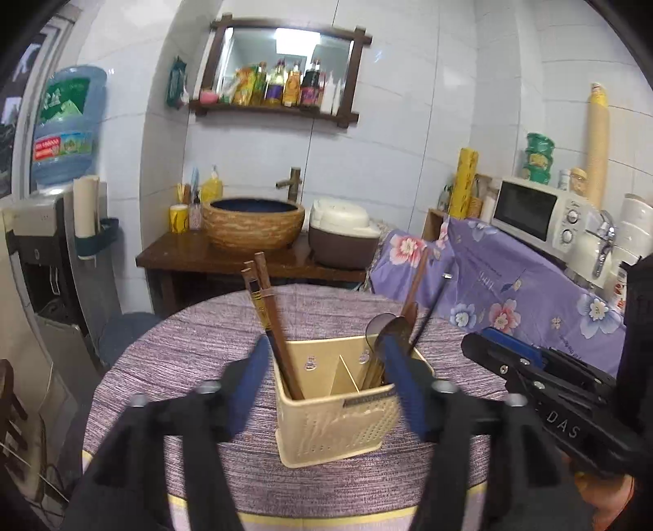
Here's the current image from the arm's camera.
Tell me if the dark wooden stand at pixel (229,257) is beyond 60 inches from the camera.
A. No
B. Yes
A
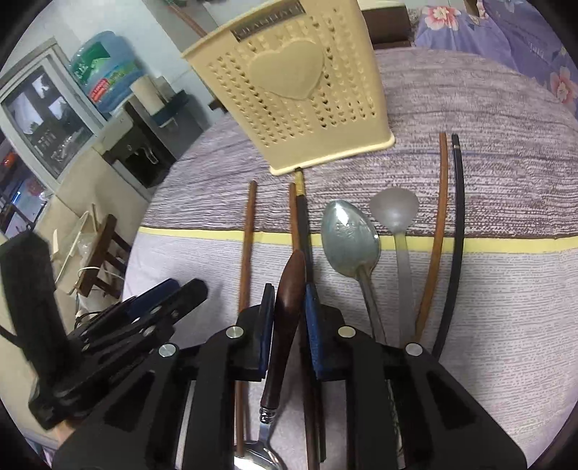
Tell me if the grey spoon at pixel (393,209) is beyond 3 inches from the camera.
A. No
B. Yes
B
